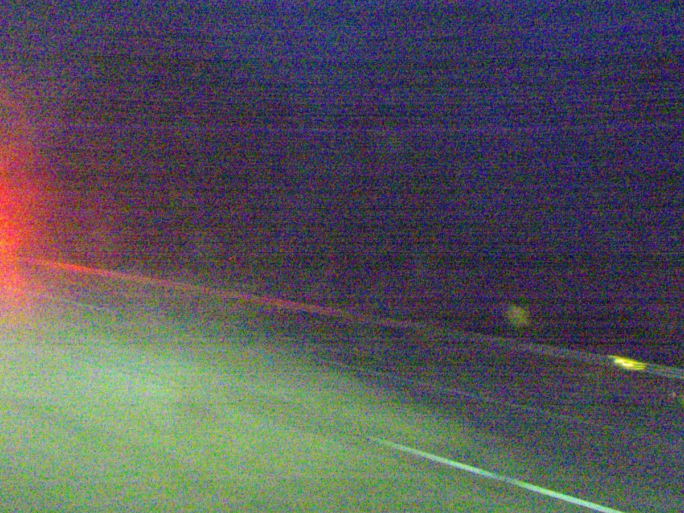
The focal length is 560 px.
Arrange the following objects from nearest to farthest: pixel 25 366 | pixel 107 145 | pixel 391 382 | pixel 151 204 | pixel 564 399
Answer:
pixel 25 366 < pixel 391 382 < pixel 564 399 < pixel 151 204 < pixel 107 145

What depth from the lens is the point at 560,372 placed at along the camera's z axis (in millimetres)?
17591

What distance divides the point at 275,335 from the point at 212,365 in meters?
5.99

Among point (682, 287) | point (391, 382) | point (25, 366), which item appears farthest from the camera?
point (682, 287)

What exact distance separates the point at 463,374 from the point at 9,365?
812cm

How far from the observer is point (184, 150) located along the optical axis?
1345 inches

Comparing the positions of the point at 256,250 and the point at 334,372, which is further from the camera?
the point at 256,250

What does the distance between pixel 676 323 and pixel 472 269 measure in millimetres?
12408

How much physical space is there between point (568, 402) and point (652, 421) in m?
1.44

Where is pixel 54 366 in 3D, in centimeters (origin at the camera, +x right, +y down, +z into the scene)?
(-369, 138, 742)

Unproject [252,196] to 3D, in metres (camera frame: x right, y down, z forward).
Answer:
(-5.66, -3.67, 36.29)

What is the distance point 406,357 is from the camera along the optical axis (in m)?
15.0

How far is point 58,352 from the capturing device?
8.28 meters

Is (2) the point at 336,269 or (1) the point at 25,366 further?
(2) the point at 336,269

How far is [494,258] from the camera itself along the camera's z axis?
1125 inches

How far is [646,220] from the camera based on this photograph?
137 ft

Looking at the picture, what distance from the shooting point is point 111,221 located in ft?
178

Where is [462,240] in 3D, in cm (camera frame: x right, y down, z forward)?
(760, -95, 3495)

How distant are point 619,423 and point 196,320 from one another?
462 inches

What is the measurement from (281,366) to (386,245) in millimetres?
19517

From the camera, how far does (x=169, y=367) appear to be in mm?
8225

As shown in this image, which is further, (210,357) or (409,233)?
(409,233)

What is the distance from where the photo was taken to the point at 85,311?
1402 centimetres
